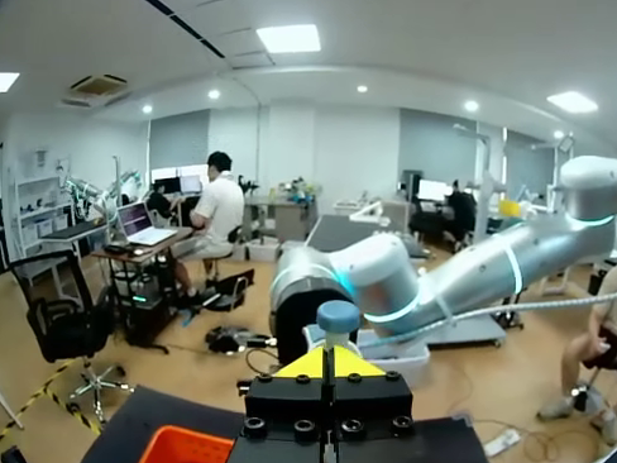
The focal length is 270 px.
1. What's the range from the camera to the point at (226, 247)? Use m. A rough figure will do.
~2.21 meters.
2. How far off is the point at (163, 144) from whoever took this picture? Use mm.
~5119 millimeters.
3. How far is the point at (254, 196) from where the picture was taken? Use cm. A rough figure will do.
~426 centimeters.
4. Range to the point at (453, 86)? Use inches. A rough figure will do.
~114 inches.
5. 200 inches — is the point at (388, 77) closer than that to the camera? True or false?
True.
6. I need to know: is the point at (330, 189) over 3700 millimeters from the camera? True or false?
True.
